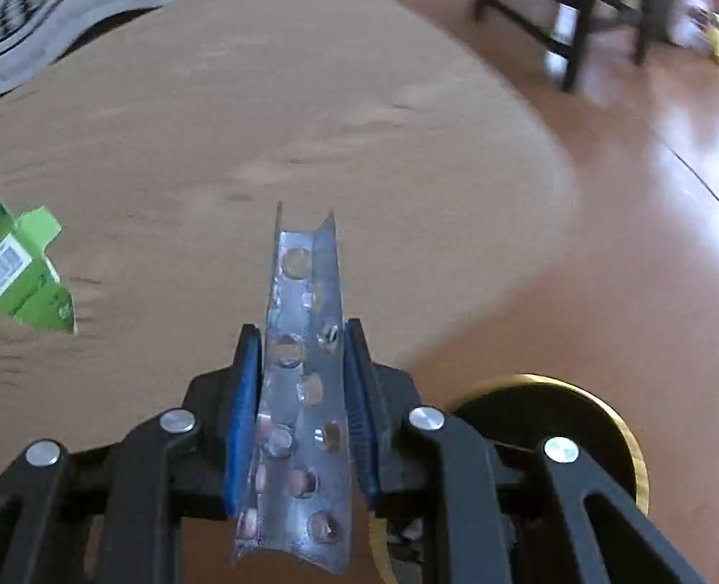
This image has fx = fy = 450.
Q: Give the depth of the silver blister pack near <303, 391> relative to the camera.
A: 5 inches
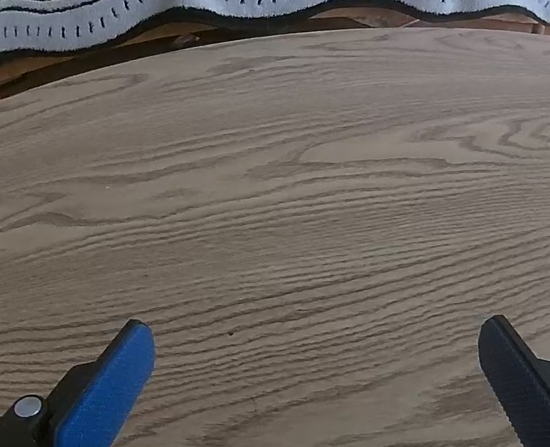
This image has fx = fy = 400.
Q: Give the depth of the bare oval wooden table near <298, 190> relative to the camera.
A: 10 inches
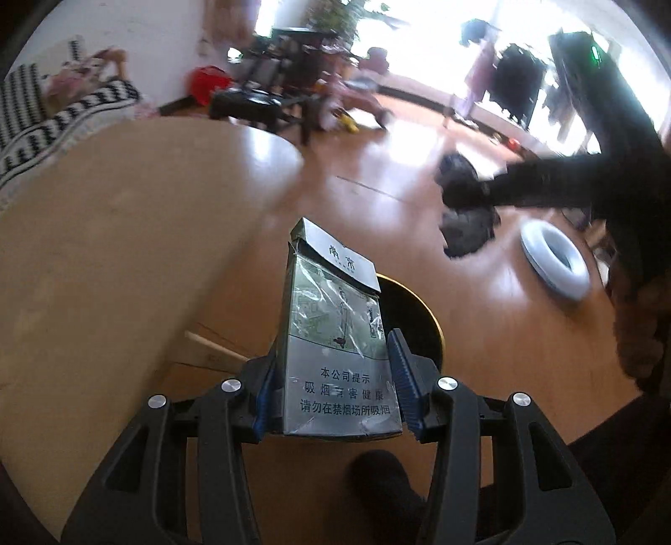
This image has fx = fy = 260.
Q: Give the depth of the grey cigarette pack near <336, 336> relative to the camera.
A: 4 inches
